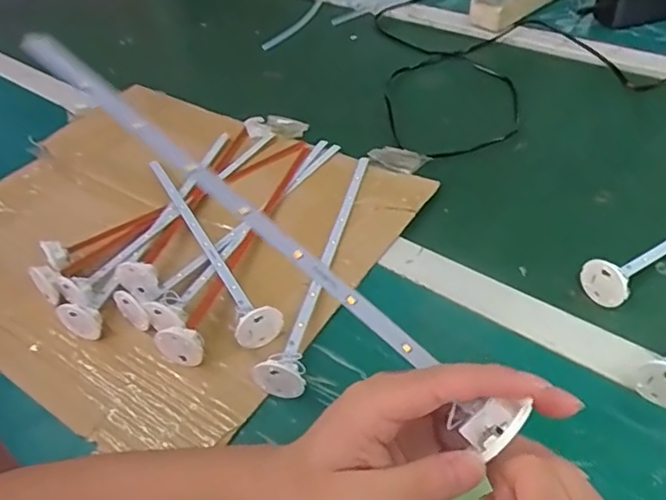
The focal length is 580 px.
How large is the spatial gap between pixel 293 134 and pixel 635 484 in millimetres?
489

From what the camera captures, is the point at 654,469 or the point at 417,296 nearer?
the point at 654,469

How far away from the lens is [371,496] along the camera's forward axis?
253 mm

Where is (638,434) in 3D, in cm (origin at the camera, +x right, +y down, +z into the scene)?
(20.2, 12.2, 38.2)

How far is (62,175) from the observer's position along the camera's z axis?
2.239ft

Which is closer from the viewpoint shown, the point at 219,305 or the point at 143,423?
the point at 143,423

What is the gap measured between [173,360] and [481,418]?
0.939 ft

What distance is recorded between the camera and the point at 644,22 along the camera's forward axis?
2.624 feet

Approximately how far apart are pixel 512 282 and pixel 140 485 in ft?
1.092

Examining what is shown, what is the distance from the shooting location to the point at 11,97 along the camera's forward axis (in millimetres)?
910

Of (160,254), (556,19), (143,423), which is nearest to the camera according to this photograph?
(143,423)

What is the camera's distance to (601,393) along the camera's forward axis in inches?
15.93

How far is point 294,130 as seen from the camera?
687 mm

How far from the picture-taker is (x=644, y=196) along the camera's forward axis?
544mm

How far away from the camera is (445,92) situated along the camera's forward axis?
2.291 ft

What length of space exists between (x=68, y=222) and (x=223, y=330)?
25.4 centimetres

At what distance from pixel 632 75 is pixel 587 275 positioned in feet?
1.207

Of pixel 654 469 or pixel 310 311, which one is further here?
pixel 310 311

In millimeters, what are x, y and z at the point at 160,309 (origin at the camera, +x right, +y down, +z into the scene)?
(-139, 48, 467)

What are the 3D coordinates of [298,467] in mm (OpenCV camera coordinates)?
(-16, 103, 273)

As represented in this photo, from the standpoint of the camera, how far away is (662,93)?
66.5 centimetres

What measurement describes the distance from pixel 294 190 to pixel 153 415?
0.892 ft

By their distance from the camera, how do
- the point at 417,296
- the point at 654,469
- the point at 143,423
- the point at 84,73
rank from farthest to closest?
the point at 417,296 > the point at 143,423 > the point at 654,469 > the point at 84,73
